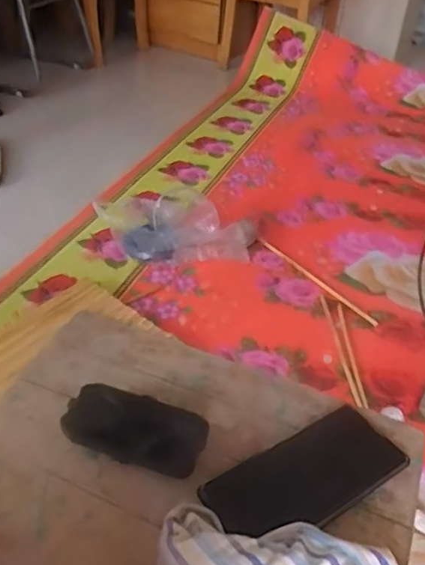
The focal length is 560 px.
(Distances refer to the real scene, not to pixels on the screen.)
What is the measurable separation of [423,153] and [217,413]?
186.4cm

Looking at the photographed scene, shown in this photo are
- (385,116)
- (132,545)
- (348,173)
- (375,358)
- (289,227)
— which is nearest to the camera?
(132,545)

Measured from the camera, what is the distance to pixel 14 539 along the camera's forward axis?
39.2 cm

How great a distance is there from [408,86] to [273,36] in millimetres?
641

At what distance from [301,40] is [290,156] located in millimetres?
843

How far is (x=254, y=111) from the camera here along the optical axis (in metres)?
2.263

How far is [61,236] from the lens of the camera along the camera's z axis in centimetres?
151.4

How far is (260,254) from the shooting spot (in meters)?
1.427

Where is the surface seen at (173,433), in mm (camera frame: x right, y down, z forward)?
(-30, 118, 441)

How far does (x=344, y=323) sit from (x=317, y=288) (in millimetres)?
125

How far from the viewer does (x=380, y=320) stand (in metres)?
1.274

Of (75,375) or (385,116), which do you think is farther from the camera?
(385,116)

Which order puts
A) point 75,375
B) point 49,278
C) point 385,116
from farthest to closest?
point 385,116, point 49,278, point 75,375

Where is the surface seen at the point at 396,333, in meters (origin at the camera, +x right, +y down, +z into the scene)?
(0.407, 0.112, 1.229)

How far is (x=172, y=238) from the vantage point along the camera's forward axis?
1414 mm

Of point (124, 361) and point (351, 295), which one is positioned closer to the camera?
point (124, 361)

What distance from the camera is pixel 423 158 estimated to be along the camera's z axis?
6.681ft

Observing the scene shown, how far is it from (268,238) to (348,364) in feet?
1.563

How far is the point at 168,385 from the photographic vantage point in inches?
20.02

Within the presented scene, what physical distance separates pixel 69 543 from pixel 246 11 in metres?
2.572

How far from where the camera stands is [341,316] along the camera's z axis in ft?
4.177

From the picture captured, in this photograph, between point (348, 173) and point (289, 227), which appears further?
point (348, 173)

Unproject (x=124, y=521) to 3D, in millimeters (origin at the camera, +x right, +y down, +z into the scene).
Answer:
(-63, 172, 406)
